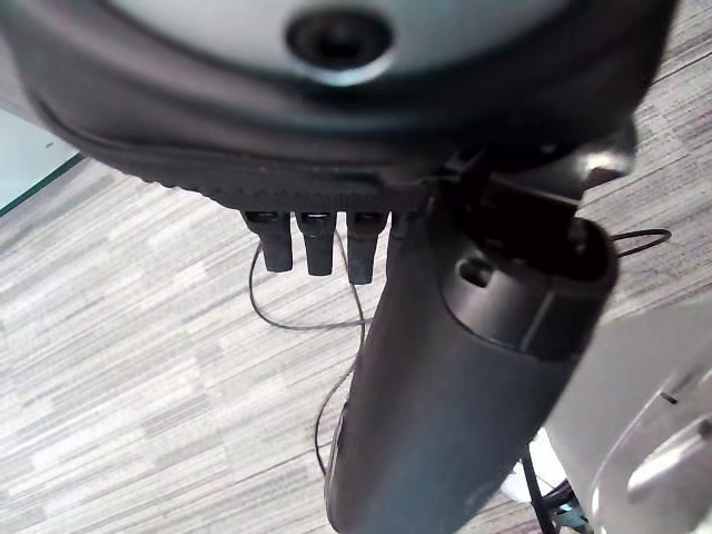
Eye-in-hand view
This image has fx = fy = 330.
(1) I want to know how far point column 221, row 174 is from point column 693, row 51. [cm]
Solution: About 87.0 cm.
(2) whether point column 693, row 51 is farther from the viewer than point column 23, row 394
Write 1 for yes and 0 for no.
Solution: 0
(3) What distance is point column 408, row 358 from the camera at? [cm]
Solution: About 6.8 cm.
